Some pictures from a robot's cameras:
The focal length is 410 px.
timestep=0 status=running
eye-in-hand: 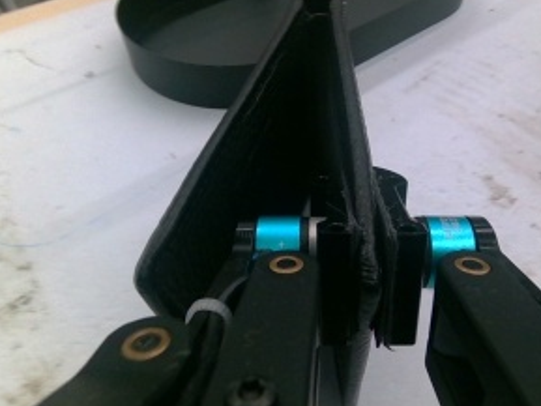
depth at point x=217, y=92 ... 241 mm
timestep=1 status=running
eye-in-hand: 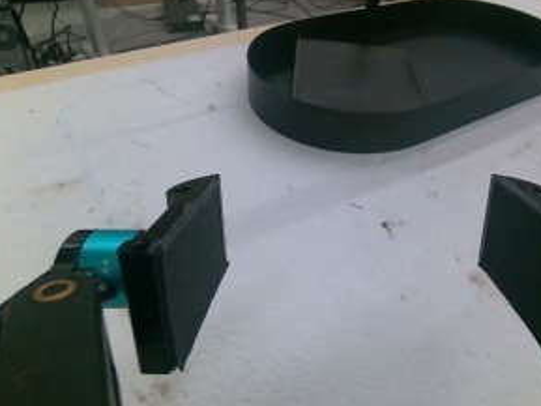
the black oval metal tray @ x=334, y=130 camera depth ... 245 mm
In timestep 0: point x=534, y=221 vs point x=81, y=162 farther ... point x=81, y=162
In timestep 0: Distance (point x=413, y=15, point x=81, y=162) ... 236 mm
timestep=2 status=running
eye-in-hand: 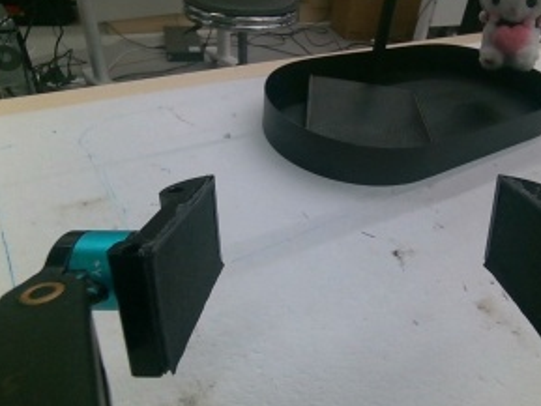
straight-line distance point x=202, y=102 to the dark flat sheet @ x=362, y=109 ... 134 mm
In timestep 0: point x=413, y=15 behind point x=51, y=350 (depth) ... 111 mm
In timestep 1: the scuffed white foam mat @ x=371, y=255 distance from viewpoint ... 196 mm
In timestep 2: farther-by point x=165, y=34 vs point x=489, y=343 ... 2006 mm
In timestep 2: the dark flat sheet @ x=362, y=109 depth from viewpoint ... 324 mm
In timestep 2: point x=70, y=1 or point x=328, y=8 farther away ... point x=328, y=8
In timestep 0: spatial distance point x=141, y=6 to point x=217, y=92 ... 112 mm
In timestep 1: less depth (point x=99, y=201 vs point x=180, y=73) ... point x=99, y=201
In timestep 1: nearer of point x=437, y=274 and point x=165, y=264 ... point x=165, y=264
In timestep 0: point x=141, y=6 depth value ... 298 mm
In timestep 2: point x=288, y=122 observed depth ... 271 mm
